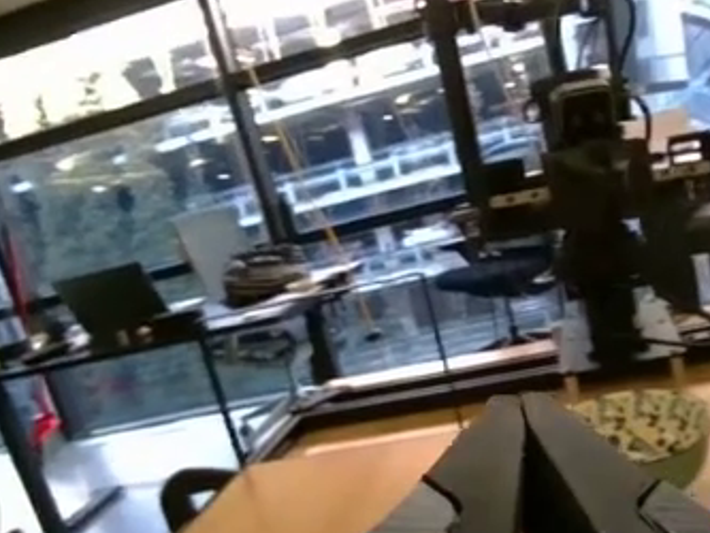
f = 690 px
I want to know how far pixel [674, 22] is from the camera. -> 103.1 inches.
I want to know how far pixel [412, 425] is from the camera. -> 28.1 inches.
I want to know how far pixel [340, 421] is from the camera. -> 30.2 inches.
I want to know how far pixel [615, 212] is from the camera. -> 21.2 inches.
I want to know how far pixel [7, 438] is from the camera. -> 102.7 inches.
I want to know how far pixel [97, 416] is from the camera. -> 136.5 inches.
